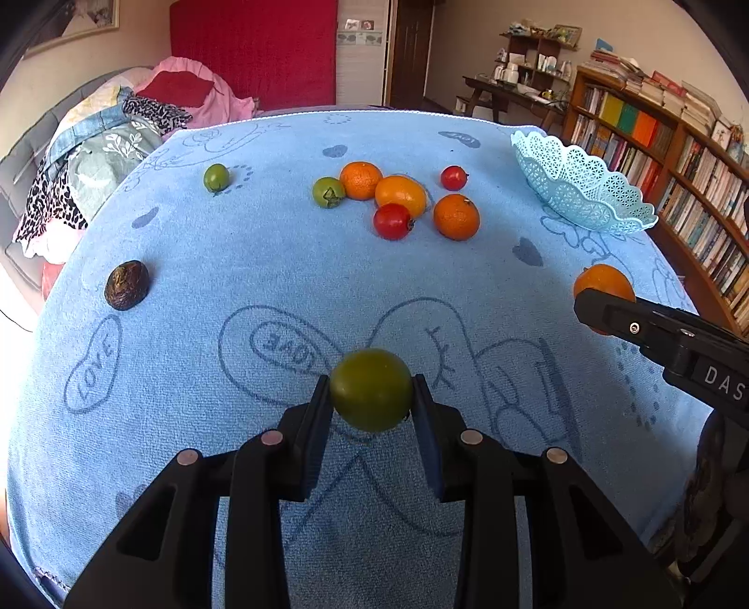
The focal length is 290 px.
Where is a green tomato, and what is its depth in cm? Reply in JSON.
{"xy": [370, 383], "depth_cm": 10.4}
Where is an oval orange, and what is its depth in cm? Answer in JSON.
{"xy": [404, 191], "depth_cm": 21.7}
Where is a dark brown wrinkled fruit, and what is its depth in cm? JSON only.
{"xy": [126, 288], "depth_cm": 14.9}
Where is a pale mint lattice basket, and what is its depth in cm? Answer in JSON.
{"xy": [583, 204], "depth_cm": 20.8}
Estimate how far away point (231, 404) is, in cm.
13.3
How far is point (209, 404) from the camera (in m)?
0.131
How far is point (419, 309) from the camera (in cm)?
18.3
